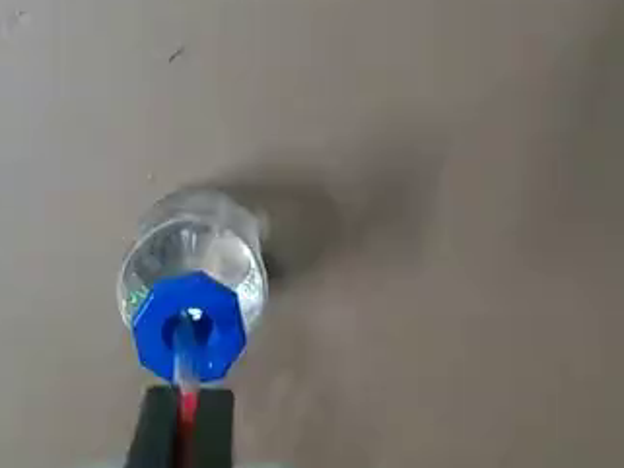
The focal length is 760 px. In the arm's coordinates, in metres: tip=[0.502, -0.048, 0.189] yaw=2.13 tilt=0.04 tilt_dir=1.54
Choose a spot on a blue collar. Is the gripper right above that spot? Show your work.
Blue collar: at (189, 327)
Where the gripper would land: (198, 301)
Offset right in the image ≈ -0.003 m
Offset up in the image ≈ -0.009 m
Image right, in the arm's axes = (cos(yaw), sin(yaw)) = (cos(2.13), sin(2.13)) = (-0.531, 0.848)
Image up, in the arm's axes = (-sin(yaw), cos(yaw)) = (-0.848, -0.531)
Move = offset right × image right + offset up × image up = -0.003 × (-0.531, 0.848) + (-0.009) × (-0.848, -0.531) = (0.009, 0.002) m
Target = tip + move = (0.502, -0.048) + (0.009, 0.002) = (0.511, -0.046) m
Length of the move = √(0.009² + 0.002²) = 0.009 m
Lined up (within 0.02 m)? 0.009 < 0.02, so yes
